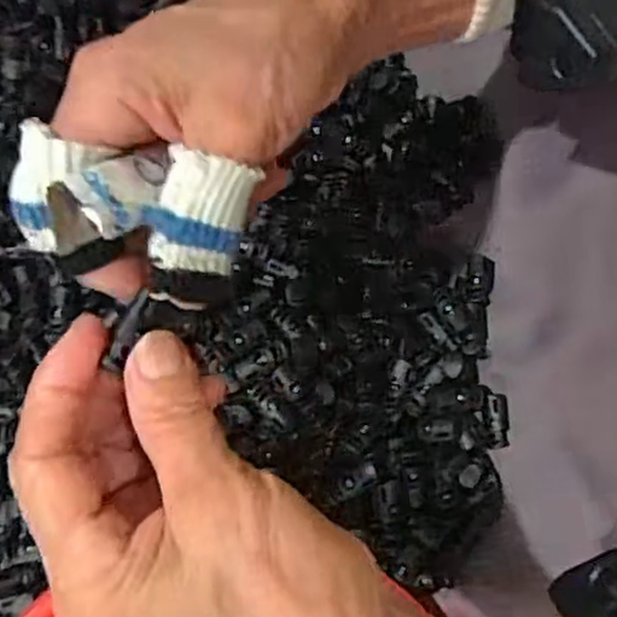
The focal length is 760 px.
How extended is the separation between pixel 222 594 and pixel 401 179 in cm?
26.2

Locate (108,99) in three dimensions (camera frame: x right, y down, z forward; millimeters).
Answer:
(-55, -58, 212)

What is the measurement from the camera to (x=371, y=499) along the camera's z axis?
367 mm

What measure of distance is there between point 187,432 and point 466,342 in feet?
0.671

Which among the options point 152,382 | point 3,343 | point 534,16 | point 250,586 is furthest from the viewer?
point 3,343

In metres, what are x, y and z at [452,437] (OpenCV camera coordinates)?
(0.071, 0.063, 0.369)

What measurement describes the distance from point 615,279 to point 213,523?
24.6cm

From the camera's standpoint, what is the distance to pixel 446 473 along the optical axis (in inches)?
14.48

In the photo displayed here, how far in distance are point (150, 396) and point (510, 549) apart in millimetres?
227

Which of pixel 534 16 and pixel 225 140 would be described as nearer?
pixel 225 140

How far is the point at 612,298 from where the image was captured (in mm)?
358

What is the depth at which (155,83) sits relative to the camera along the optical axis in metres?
0.213

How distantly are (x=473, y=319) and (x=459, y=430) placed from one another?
0.057 m

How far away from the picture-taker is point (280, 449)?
37.3cm

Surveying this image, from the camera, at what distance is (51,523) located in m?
0.201

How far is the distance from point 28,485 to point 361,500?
195mm

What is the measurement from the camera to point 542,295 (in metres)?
0.374

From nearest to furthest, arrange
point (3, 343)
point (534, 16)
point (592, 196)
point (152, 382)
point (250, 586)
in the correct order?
point (250, 586) < point (152, 382) < point (534, 16) < point (592, 196) < point (3, 343)

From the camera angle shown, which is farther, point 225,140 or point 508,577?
point 508,577

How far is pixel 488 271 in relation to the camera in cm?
39.3

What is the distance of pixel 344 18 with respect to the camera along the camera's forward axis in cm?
23.0

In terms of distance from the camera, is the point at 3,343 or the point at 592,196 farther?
the point at 3,343

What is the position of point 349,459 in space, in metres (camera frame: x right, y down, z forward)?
(0.021, 0.072, 0.372)
